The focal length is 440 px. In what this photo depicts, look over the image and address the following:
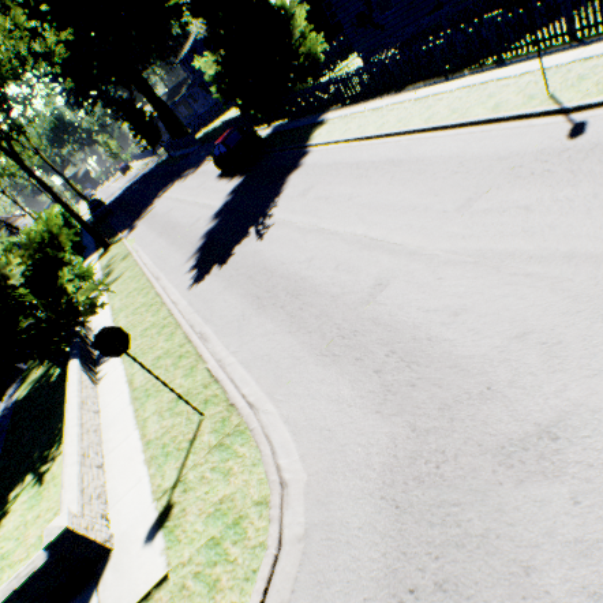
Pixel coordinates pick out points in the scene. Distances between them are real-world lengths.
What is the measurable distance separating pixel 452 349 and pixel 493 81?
1032cm

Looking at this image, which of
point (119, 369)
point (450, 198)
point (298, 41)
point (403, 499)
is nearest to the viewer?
point (403, 499)

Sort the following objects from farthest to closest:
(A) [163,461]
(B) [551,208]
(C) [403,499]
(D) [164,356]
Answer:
1. (D) [164,356]
2. (A) [163,461]
3. (B) [551,208]
4. (C) [403,499]

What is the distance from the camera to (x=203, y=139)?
176ft

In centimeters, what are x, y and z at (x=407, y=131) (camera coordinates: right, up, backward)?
(333, 517, -1385)

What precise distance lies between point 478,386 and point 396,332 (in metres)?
1.99

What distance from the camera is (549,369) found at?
15.3 ft

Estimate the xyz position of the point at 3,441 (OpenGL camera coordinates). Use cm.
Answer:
(-919, -445, -1444)

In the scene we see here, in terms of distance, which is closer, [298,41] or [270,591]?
[270,591]

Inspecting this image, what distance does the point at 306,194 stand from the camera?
1534 cm

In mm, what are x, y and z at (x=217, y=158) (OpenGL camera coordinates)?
(-4704, 8190, -27649)

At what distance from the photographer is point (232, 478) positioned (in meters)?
6.42

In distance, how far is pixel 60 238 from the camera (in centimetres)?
1532

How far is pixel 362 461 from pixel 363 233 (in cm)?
626

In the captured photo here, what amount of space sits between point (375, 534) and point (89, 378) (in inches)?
421

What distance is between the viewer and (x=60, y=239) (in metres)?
15.3

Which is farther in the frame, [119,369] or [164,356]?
[119,369]

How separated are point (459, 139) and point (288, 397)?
26.8ft

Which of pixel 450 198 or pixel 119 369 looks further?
pixel 119 369

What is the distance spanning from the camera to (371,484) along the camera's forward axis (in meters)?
4.93

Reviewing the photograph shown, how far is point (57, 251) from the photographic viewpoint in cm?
1547

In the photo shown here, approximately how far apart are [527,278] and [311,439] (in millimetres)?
3868

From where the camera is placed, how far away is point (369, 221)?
10.7 meters
